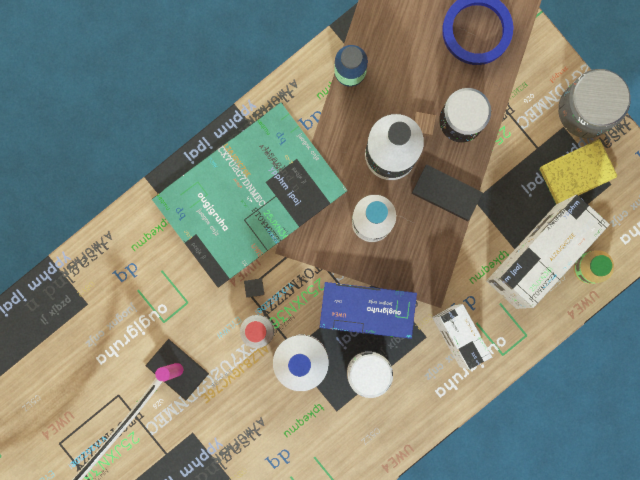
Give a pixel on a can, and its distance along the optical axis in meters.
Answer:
(465, 115), 2.507 meters

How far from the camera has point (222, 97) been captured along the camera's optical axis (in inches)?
129.75

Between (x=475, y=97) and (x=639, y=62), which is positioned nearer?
(x=475, y=97)

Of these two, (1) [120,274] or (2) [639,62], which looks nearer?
(1) [120,274]

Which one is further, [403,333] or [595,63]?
[595,63]

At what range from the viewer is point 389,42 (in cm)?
263.5

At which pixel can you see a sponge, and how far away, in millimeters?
[578,171], 2589 millimeters

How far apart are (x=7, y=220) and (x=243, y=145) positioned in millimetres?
826

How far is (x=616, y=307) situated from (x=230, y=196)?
971 mm

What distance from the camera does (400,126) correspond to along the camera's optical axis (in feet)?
7.634

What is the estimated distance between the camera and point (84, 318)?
2617 millimetres

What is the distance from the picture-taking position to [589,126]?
2502 mm

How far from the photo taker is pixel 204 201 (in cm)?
260.7

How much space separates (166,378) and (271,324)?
9.28 inches

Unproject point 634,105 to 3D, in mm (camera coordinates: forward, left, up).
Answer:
(3294, -583, 249)

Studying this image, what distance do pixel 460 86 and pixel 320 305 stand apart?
1.262 ft

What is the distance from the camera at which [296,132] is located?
8.567ft

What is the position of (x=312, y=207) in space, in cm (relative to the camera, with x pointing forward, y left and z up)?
(260.6, 1.1, 4.8)

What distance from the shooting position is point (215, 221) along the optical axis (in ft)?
8.548
